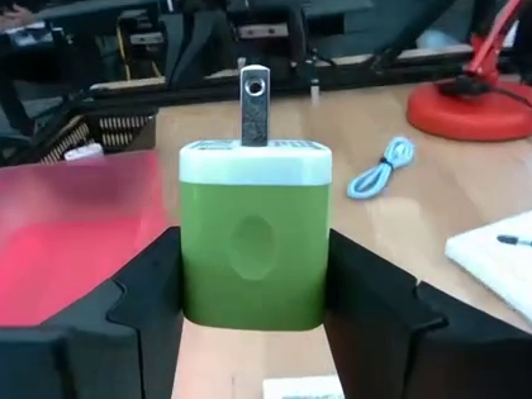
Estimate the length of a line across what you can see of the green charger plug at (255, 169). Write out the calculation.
True span ≈ 6.1 cm
Opposite edges: (255, 66), (255, 329)
Span in the image = 329 - 66 = 263 px
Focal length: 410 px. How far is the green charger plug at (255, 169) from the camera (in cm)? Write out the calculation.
Depth = focal length · true span / span in the image = 410 · 6.1 / 263 = 9.5 cm
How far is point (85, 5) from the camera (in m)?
0.997
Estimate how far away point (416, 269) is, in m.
0.314
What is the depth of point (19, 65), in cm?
220.5
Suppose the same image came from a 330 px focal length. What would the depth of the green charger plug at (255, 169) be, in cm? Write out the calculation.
Depth = focal length · true span / span in the image = 330 · 6.1 / 263 = 7.7 cm
